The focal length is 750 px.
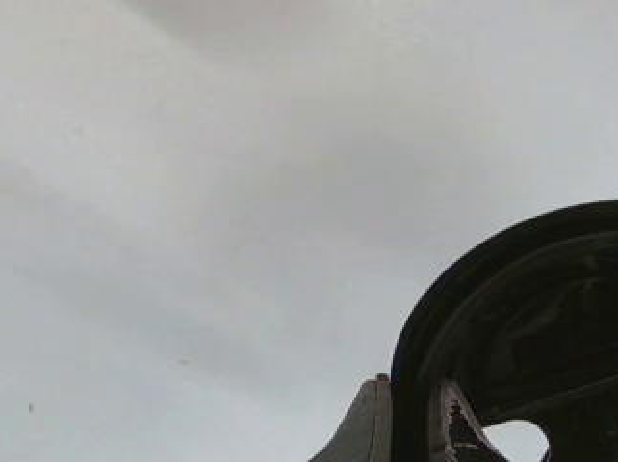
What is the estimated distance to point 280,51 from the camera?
300 mm

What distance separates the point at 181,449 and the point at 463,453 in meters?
0.22

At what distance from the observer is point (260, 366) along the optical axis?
306 millimetres

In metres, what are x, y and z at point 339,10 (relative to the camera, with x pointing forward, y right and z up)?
(0.304, 0.013, 0.085)

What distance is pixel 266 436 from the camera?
1.014 feet

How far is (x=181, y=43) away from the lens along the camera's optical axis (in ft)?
0.95

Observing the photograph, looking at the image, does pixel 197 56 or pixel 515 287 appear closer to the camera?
pixel 515 287

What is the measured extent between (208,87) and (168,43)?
0.02 meters

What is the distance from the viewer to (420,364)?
0.13 m

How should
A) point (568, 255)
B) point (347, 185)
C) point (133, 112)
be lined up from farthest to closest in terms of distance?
point (347, 185), point (133, 112), point (568, 255)

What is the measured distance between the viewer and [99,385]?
291mm

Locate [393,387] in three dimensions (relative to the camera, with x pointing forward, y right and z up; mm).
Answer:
(136, 16, -29)

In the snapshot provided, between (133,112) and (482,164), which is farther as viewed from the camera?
(482,164)

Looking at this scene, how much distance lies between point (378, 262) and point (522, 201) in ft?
0.24

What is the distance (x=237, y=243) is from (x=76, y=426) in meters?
0.09

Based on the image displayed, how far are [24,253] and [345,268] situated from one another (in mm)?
119

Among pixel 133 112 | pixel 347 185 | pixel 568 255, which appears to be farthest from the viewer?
pixel 347 185

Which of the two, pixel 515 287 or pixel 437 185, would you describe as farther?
pixel 437 185

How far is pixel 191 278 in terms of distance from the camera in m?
0.30

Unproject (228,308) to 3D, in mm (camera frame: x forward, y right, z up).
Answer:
(301, -31, -31)

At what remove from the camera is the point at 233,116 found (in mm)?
297

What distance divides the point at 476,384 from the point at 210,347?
0.17 m

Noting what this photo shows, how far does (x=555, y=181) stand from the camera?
0.34m
